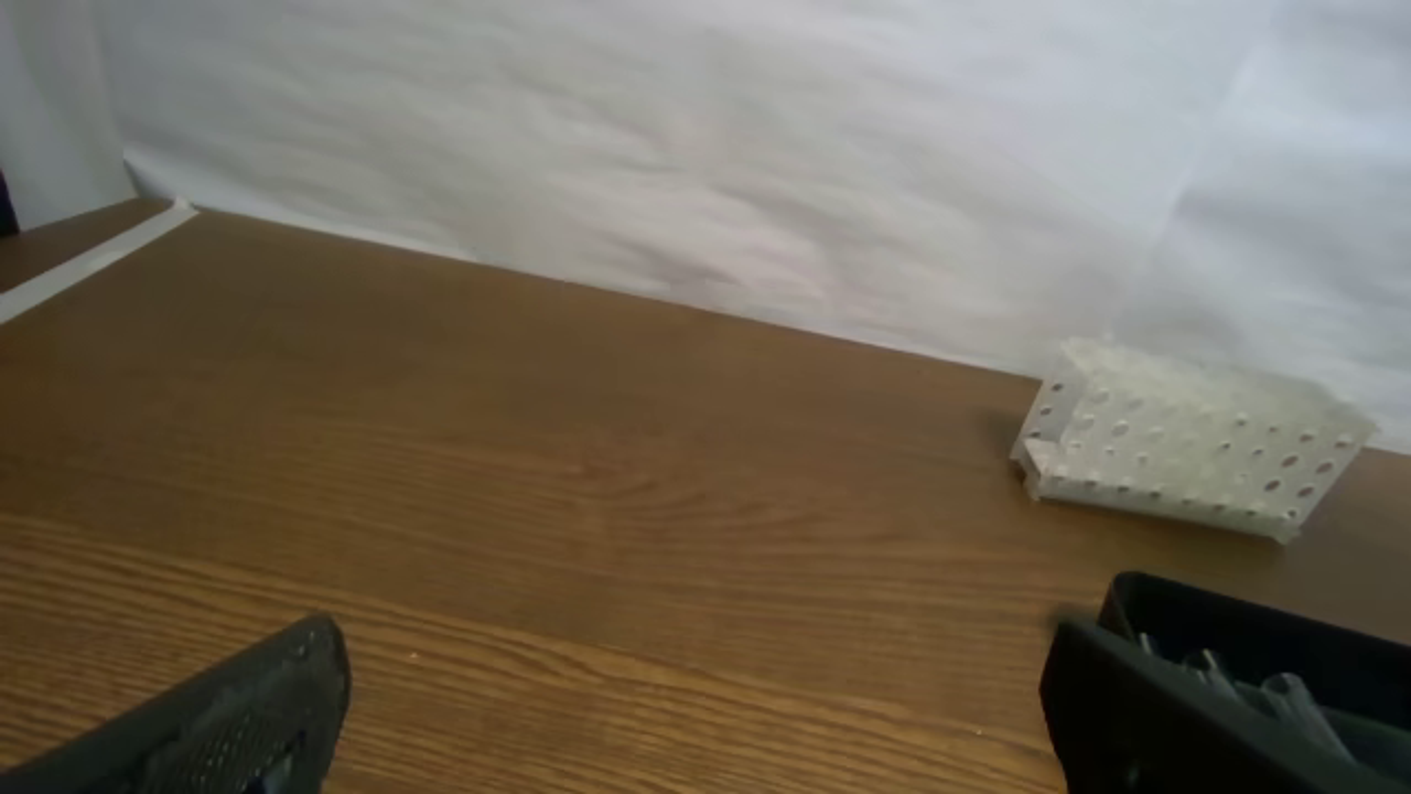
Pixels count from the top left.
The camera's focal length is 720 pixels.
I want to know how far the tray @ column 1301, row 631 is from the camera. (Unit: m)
Close to 0.331 m.
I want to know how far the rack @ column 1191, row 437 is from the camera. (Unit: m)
Close to 0.437 m.
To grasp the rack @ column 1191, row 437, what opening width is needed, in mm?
Around 99 mm, I'd say.
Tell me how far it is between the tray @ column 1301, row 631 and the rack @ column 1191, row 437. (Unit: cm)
Just about 13.8 cm.
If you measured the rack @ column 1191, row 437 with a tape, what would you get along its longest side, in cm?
Looks like 19.0 cm.
